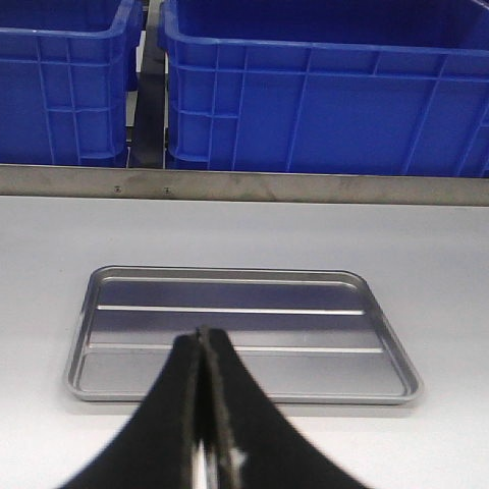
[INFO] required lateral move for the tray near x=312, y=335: right
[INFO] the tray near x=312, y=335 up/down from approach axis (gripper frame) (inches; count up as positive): -5.5
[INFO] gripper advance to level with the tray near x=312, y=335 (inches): 9.4
